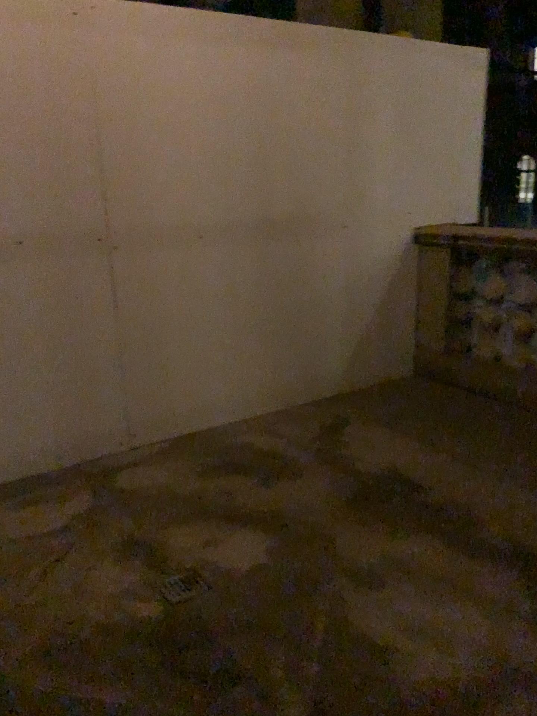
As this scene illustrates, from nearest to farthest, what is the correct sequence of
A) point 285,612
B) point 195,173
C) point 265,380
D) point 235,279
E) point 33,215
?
point 285,612 → point 33,215 → point 195,173 → point 235,279 → point 265,380

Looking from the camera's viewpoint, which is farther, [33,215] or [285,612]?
[33,215]

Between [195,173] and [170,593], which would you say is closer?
[170,593]

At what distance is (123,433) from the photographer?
3061 mm

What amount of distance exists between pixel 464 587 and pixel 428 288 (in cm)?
234

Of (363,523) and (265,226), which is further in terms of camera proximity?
(265,226)

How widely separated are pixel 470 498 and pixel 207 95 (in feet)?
7.34

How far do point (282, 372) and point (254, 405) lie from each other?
10.4 inches

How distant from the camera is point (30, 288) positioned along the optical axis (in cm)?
272

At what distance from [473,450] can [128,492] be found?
1666 millimetres

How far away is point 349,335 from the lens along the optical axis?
3.74 metres

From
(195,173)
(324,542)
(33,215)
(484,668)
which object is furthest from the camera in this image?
(195,173)

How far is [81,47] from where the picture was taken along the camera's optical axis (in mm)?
2598

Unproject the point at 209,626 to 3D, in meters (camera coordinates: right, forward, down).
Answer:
(-0.18, 1.84, 0.85)

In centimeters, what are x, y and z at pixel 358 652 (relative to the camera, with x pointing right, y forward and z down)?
(26, 173, 87)

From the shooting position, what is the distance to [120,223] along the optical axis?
9.36ft

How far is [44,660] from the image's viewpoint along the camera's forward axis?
1.72m

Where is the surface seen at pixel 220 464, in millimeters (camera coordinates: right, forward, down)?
(-225, 2904, 553)

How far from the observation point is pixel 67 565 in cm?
215

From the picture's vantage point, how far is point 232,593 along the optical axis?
1.99 meters

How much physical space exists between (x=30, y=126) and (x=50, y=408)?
1267 mm

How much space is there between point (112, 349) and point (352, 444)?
1.30 m

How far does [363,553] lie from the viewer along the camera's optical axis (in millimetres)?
2182
